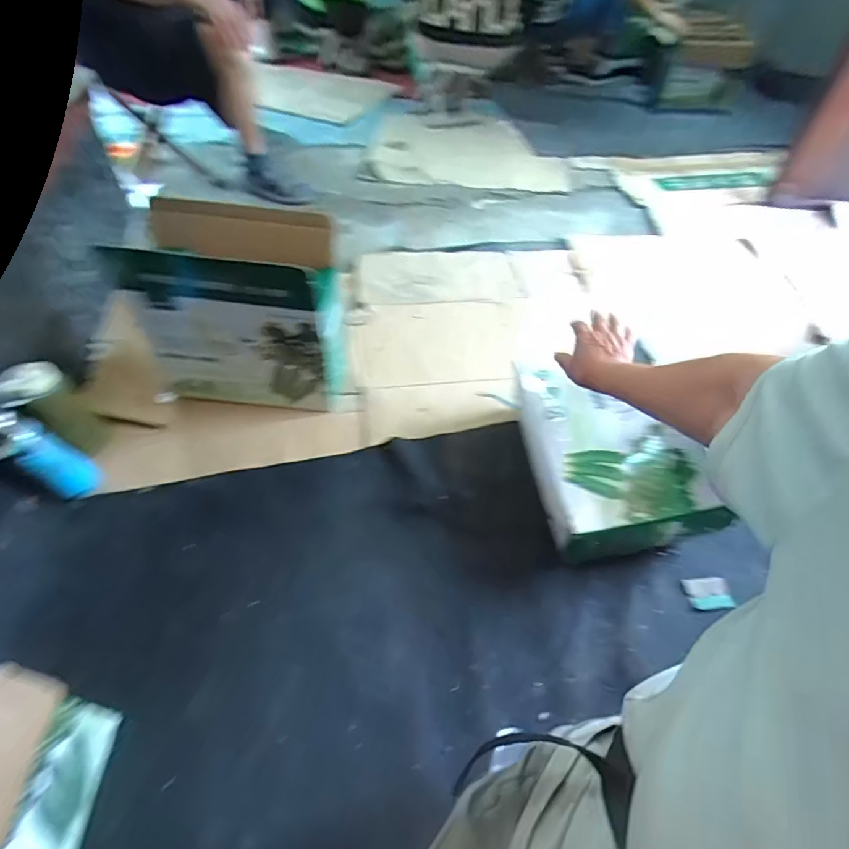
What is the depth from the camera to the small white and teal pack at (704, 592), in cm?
79.1
